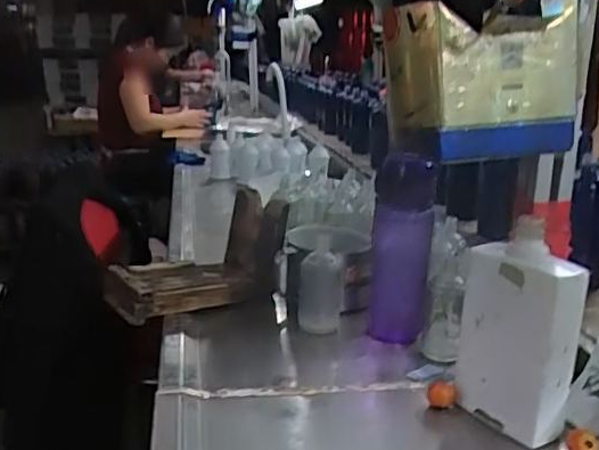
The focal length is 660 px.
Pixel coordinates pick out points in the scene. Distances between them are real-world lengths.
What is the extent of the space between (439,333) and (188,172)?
1302 millimetres

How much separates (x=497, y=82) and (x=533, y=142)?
7.8 centimetres

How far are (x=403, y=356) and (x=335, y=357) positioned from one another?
0.272 feet

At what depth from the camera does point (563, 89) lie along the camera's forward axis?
602mm

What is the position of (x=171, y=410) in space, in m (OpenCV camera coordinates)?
(-0.130, 0.188, 0.667)

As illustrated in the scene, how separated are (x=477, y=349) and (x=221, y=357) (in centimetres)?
36.4

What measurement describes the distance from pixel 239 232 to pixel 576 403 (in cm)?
54.5

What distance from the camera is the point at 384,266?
2.811 ft

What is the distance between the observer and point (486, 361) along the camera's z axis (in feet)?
2.15

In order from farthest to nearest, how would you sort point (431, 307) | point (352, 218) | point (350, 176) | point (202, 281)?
point (350, 176) > point (352, 218) > point (202, 281) > point (431, 307)

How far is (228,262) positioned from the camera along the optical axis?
39.94 inches

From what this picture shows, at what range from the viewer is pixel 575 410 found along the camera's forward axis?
2.134ft

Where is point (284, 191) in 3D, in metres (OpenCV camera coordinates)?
(-0.028, -0.059, 1.190)

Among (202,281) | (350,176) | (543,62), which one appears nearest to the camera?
(543,62)

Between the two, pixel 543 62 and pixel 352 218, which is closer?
pixel 543 62

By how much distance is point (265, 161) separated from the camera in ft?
5.52

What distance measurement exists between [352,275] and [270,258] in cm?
12.1

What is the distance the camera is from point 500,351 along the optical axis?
64.3cm

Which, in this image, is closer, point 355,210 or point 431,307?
point 431,307

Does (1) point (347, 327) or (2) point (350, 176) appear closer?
(1) point (347, 327)

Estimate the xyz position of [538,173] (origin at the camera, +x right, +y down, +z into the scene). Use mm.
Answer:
(232, -50, 646)

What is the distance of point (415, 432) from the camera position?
0.66m

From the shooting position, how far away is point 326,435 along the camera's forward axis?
0.67m
